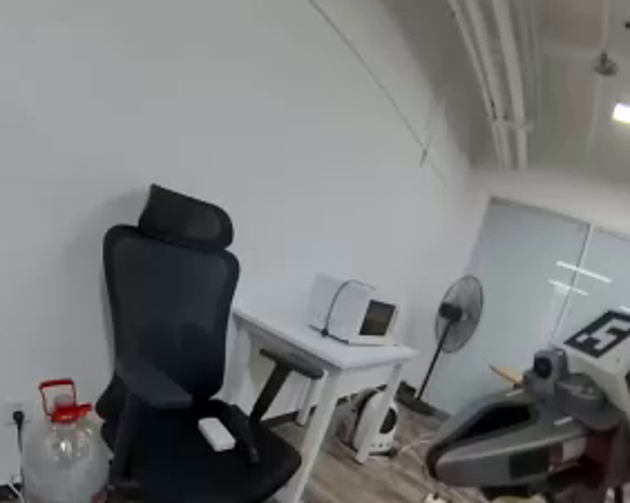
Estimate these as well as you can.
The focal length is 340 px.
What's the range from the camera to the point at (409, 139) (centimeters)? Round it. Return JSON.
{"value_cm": 255}
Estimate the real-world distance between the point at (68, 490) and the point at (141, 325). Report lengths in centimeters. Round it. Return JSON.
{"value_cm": 54}
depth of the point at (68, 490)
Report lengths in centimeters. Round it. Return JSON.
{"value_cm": 61}
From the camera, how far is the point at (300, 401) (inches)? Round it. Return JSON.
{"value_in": 75}
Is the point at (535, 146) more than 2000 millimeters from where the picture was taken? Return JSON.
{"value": true}
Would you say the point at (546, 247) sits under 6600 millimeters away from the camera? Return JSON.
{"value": true}
